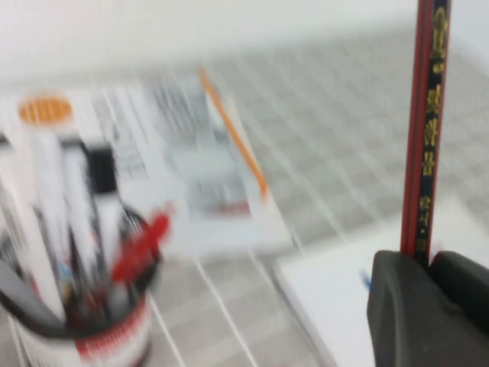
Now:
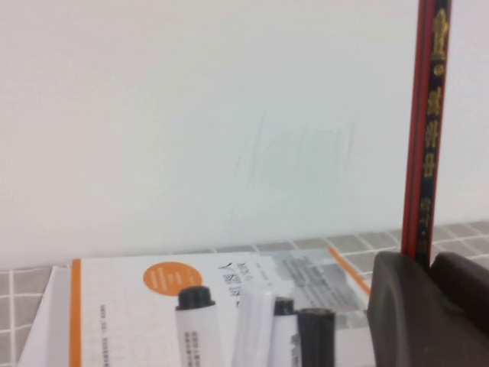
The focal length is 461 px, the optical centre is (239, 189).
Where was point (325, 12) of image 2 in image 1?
out of view
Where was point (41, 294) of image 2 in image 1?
out of view
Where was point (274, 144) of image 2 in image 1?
out of view
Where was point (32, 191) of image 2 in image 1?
out of view
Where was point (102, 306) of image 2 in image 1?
out of view
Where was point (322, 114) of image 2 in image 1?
out of view
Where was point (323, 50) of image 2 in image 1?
out of view
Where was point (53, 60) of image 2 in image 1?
out of view
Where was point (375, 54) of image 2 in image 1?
out of view
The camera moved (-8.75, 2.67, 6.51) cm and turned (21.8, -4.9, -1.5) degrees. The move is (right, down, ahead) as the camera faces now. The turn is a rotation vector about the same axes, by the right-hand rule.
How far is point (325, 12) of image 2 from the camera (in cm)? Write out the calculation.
Same point in image 1: out of view, so can't triangulate
Estimated depth ≈ 43.9 cm
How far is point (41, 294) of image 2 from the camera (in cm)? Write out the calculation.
Same point in image 1: out of view, so can't triangulate
Estimated depth ≈ 40.3 cm
